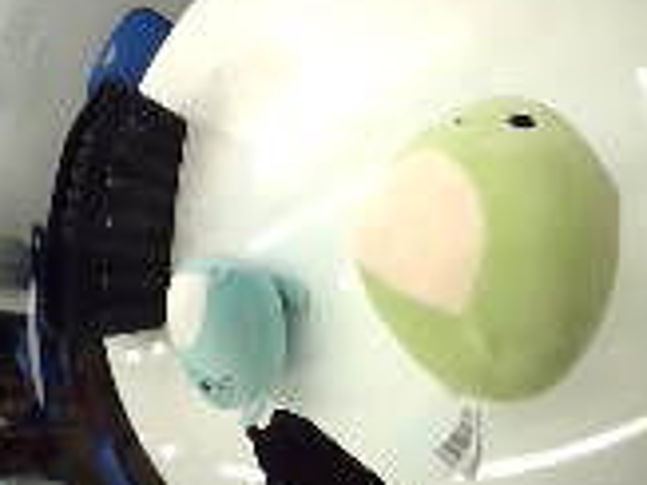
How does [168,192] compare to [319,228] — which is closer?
[319,228]

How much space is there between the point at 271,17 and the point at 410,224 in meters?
0.397

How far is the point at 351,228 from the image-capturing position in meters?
0.233

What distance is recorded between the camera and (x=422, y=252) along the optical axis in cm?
9.5

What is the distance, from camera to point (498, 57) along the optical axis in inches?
6.80

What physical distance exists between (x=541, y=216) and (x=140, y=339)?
21.07 inches

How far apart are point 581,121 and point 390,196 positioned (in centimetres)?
15.4

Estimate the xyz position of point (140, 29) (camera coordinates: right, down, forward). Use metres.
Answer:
(-0.696, -0.750, 0.837)

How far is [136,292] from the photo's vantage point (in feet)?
1.119

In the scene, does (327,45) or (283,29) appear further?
(283,29)

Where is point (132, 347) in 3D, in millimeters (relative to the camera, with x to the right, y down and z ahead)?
(-326, 181, 452)

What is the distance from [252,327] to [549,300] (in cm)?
17.7

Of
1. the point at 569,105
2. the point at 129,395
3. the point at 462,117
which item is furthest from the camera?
the point at 129,395

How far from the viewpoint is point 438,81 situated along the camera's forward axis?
200 mm

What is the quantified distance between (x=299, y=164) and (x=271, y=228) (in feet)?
0.214

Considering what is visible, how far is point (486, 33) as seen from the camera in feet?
0.585

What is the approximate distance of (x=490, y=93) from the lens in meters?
0.176

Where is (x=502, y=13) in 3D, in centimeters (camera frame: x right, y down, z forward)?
(13.9, -18.4, 17.0)

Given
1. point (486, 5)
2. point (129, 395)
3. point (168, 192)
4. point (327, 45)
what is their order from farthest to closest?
point (129, 395)
point (168, 192)
point (327, 45)
point (486, 5)

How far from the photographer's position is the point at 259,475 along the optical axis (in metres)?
0.267

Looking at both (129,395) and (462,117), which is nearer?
(462,117)

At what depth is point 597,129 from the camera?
0.432 feet

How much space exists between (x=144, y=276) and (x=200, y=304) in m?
0.215
